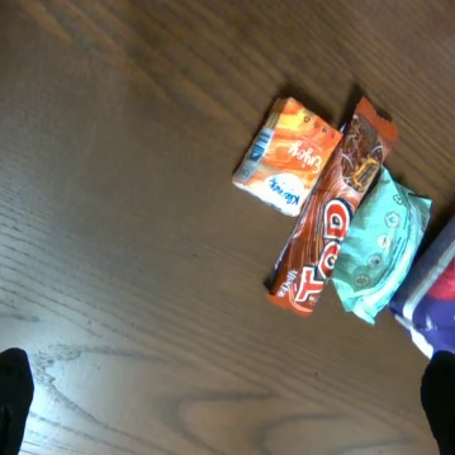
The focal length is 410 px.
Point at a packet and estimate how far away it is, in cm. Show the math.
Position in the image: (304, 265)
Opposite edges: (285, 307), (377, 115)
Apparent size = √((377 − 285)² + (307 − 115)²) = 213 px
True size ≈ 16.9 cm
Distance = focal length × true size / apparent size = 410 × 16.9 / 213 = 32.5 cm
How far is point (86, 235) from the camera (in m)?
0.29
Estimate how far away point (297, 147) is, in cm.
29.6
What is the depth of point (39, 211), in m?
0.28
